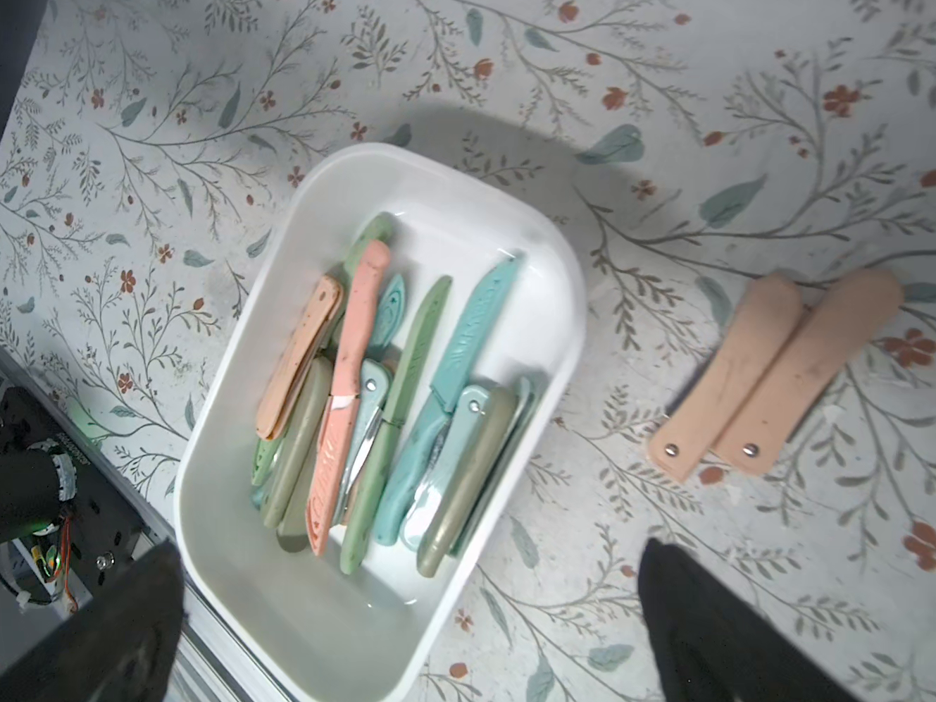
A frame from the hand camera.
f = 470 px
**Aligning with the floral table cover at [717, 32]. Lateral correction? Vertical correction? Reply in plain English.**
Roughly 15.0 cm to the right and 9.4 cm up.

**How far is it, along the gripper's heading, from the fingertips to the floral table cover at [717, 32]? Reply in plain English.**
Estimated 21.2 cm.

